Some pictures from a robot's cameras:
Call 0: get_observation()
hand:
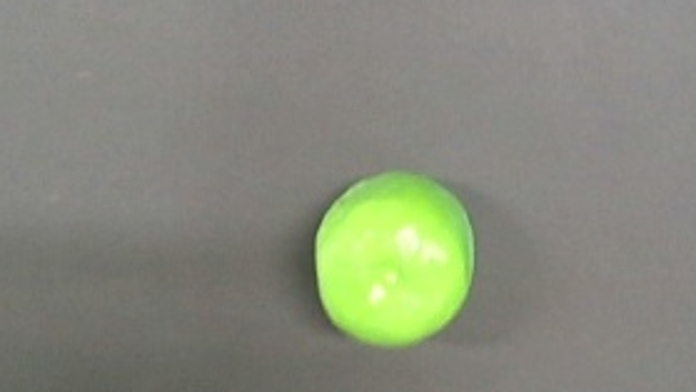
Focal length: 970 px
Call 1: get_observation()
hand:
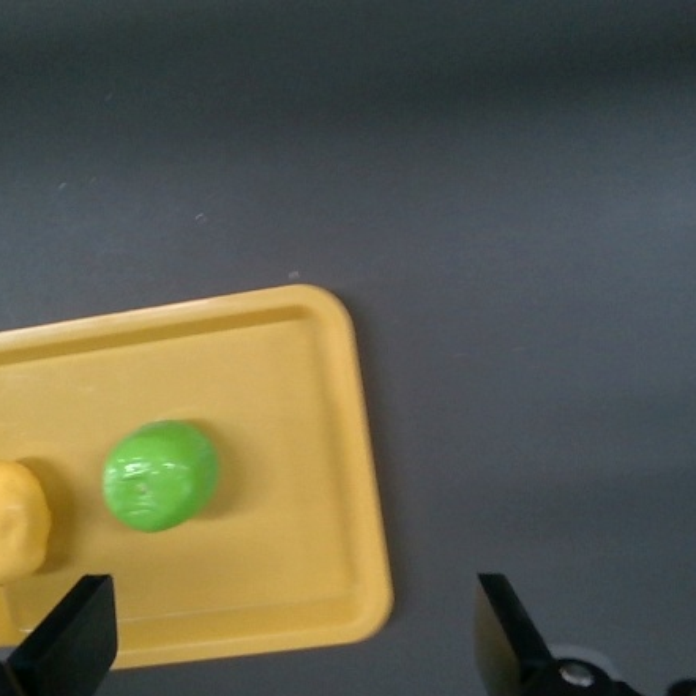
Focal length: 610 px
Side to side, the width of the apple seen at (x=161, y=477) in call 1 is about eight centimetres.
